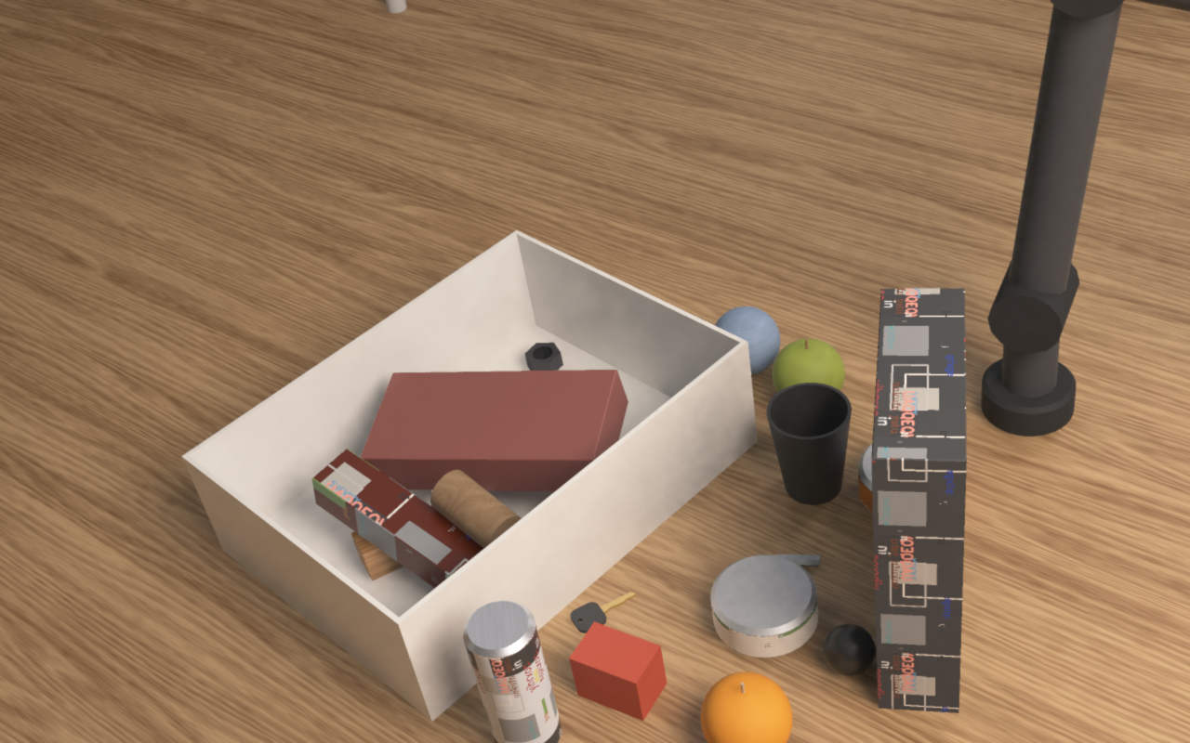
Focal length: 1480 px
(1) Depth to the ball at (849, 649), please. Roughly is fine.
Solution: About 113 centimeters from the camera.
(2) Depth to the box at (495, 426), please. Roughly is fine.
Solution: About 130 centimeters from the camera.
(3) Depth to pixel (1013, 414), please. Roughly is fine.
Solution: About 131 centimeters from the camera.
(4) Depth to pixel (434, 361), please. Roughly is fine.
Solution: About 146 centimeters from the camera.
